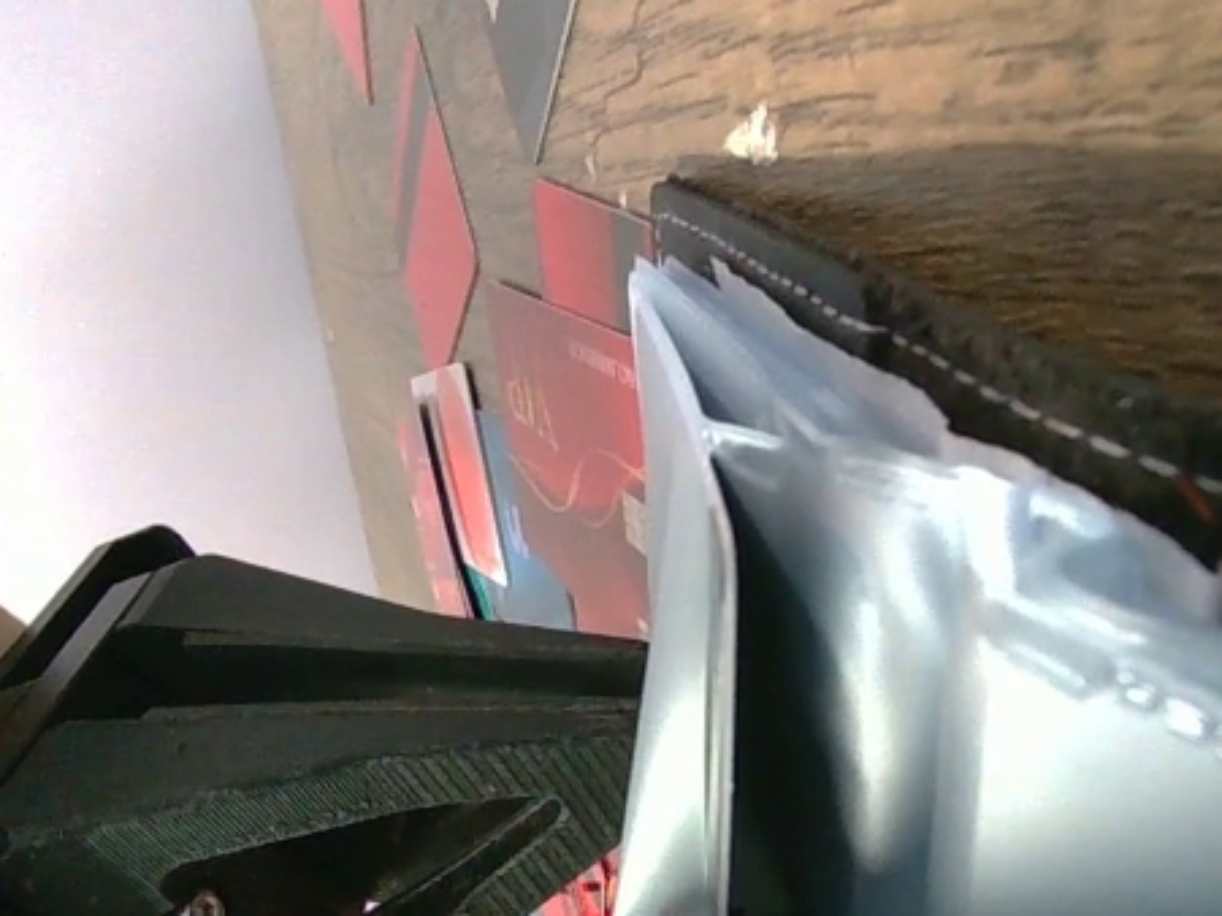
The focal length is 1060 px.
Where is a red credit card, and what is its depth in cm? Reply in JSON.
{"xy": [342, 9], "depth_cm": 28.7}
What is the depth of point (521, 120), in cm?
16.1
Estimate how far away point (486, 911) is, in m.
0.15
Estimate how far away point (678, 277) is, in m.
0.11
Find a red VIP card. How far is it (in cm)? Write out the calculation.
Position in the image: (434, 239)
Opposite edges: (404, 60), (455, 348)
Size in the image = √((455 - 404)² + (348 - 60)²) = 292 px
Physical size ≈ 6.3 cm
Depth = focal length × physical size / size in the image = 1060 × 6.3 / 292 = 22.9 cm
